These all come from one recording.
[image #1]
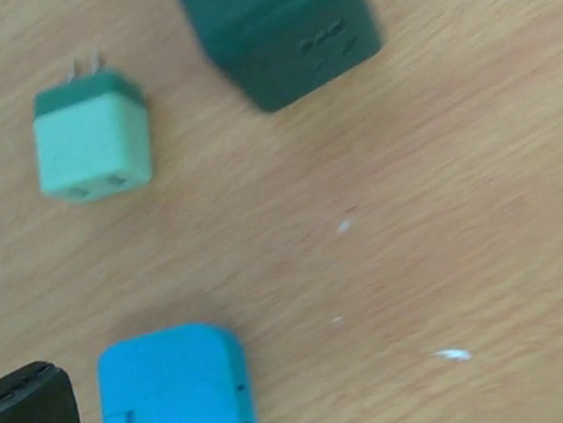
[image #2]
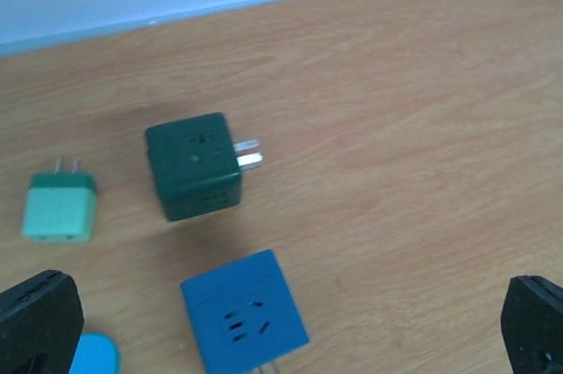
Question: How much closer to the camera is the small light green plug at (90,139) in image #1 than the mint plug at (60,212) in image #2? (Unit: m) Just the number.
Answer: 0.08

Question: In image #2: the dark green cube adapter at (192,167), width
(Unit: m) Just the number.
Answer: 0.06

